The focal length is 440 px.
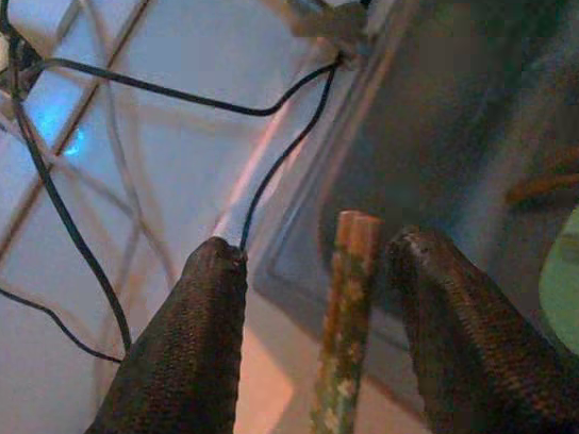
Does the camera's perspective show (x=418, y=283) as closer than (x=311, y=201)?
Yes

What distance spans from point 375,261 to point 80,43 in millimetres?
362

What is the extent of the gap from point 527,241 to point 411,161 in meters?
0.122

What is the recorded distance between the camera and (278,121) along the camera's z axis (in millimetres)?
455

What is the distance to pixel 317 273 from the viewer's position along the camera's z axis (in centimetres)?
31.4

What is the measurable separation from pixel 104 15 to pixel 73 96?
0.074m

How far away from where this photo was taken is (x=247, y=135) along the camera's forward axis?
17.68 inches

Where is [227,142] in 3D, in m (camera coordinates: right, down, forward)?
(-0.064, -0.076, 0.441)

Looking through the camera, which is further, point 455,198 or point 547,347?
point 455,198

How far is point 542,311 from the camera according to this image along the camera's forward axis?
0.326 meters

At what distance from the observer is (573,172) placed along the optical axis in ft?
1.211

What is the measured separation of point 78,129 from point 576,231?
1.398 ft

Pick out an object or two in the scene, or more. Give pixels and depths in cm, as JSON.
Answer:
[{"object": "chopsticks", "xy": [345, 330], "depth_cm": 9.9}]

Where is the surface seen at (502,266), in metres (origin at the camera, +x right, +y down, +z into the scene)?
(0.187, 0.044, 0.375)

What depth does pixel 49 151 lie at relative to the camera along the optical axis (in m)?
0.345

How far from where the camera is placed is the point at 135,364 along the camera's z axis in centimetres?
6.4

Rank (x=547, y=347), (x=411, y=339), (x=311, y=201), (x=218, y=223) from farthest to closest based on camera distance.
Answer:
1. (x=218, y=223)
2. (x=311, y=201)
3. (x=411, y=339)
4. (x=547, y=347)

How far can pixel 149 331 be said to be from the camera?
0.229ft
